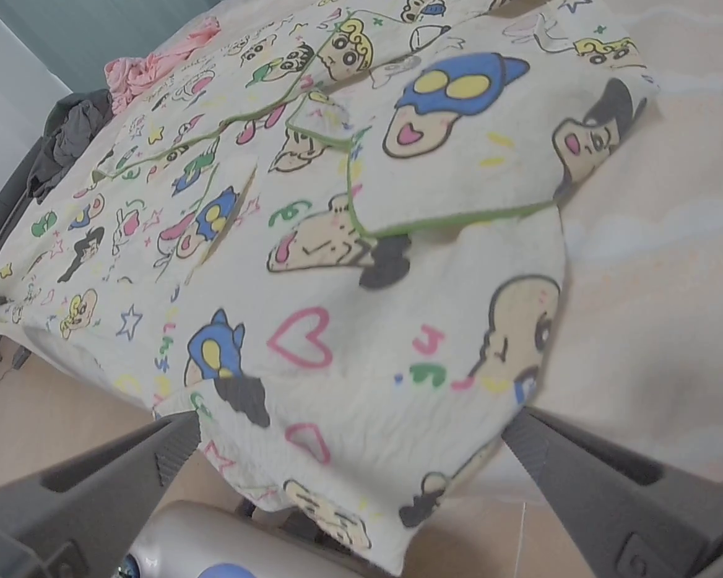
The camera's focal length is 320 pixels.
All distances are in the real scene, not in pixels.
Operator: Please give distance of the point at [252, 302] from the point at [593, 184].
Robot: Close to 5.4 inches.
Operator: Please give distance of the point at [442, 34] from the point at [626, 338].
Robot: Close to 8.2 inches.
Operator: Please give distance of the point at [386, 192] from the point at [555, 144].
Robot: Close to 2.4 inches.
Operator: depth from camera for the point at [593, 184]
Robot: Roughly 3.9 inches from the viewpoint.
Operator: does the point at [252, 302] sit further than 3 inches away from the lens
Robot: Yep.
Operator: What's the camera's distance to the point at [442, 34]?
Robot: 6.8 inches from the camera.
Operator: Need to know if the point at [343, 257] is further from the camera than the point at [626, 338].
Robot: Yep.
